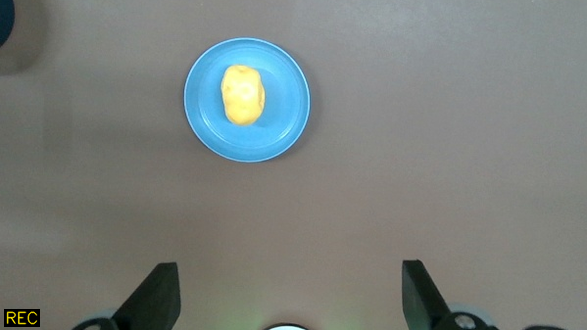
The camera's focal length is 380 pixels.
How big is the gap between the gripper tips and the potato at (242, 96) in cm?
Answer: 41.9 centimeters
